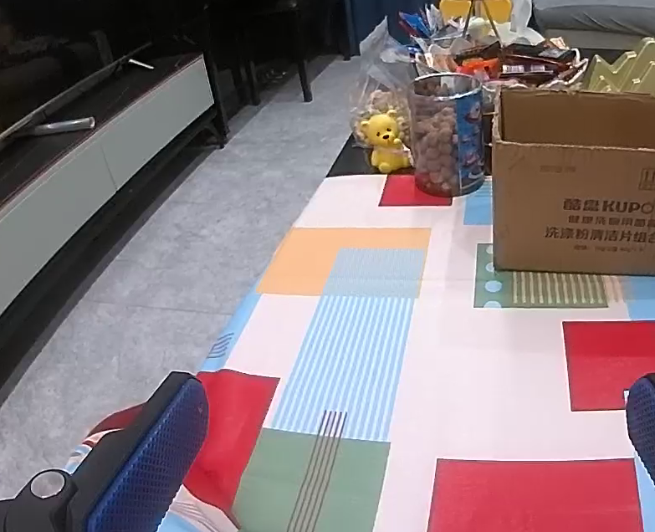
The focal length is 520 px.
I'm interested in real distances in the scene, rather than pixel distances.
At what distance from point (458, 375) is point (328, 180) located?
1.352 feet

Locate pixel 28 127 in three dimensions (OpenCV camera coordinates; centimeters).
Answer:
(-98.1, -41.3, 141.0)

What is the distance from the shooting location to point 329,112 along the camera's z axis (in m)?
2.14

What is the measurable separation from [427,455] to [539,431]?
0.293ft

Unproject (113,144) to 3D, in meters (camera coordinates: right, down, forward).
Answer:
(-0.646, -0.343, 1.405)

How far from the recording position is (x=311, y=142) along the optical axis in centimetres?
191.2

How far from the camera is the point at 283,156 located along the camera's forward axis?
73.24 inches

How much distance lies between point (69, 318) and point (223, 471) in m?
1.11

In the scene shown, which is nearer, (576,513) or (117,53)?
(576,513)

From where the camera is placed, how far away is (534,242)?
0.48 m

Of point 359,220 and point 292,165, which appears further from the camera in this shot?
point 292,165

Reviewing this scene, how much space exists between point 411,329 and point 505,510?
20.5cm

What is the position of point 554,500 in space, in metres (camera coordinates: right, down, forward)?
(0.153, 0.171, 0.313)

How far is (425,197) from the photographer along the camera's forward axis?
668 mm

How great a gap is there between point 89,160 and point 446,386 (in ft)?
4.08

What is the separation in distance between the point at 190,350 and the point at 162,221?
2.094ft

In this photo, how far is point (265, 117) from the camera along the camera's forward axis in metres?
2.25

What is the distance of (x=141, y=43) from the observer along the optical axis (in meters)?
1.86

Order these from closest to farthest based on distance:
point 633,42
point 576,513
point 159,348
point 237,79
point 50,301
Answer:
point 576,513
point 159,348
point 50,301
point 633,42
point 237,79

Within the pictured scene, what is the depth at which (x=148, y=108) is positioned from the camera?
1.54 metres

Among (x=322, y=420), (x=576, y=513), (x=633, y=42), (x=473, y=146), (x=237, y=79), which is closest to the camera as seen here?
(x=576, y=513)

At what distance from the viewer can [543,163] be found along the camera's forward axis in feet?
1.39

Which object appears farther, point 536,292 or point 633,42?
point 633,42
